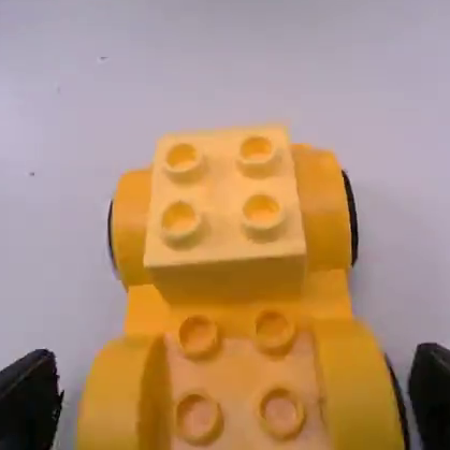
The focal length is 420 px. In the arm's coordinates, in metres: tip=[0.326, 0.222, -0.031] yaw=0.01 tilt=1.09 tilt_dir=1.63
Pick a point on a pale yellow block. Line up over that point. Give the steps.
Pale yellow block: at (227, 194)
Where the gripper would land: (236, 370)
Error right in the picture ≈ 0.001 m
Error up in the picture ≈ 0.027 m
Picture right, in the arm's axes = (cos(yaw), sin(yaw)) = (cos(0.01), sin(0.01)) = (1.000, 0.010)
Picture up, in the arm's axes = (-sin(yaw), cos(yaw)) = (-0.010, 1.000)
Move = error right × picture right + error up × picture up = 0.001 × (1.000, 0.010) + 0.027 × (-0.010, 1.000) = (0.001, 0.027) m
Target = tip + move = (0.326, 0.222) + (0.001, 0.027) = (0.327, 0.249) m
Distance to move = √(0.001² + 0.027²) = 0.027 m
Lined up before moving (within 0.02 m)? 0.027 ≥ 0.02, so no
